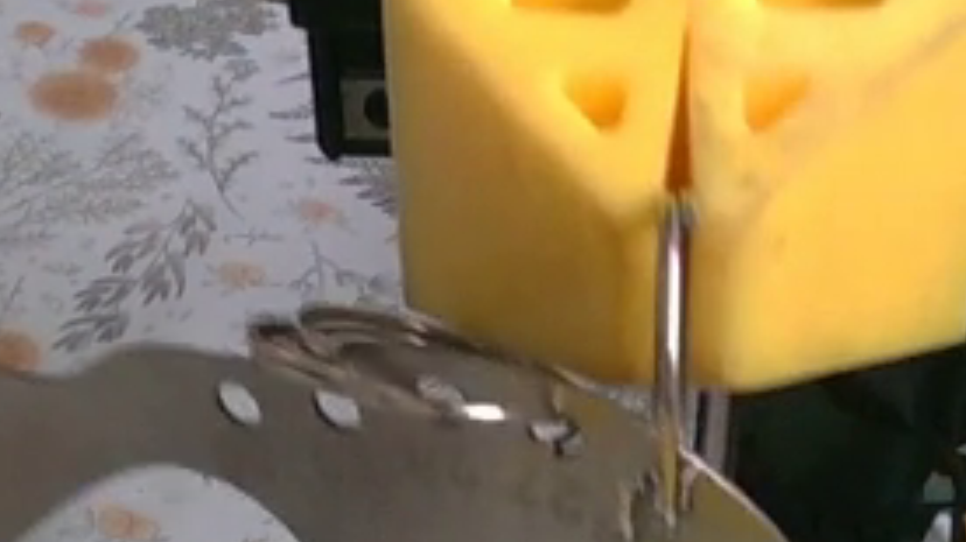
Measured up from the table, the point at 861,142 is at 32.0 centimeters.
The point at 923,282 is 30.7 centimeters above the table.
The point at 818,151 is 32.1 centimeters above the table.
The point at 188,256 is 0.0 centimeters above the table.
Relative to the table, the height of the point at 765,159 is 32.0 centimeters.
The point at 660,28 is 32.1 centimeters above the table.
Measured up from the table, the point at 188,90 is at 0.0 centimeters.
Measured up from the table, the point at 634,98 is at 31.9 centimeters.
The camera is 36.8 centimeters above the table.
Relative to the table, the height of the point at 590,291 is 30.9 centimeters.
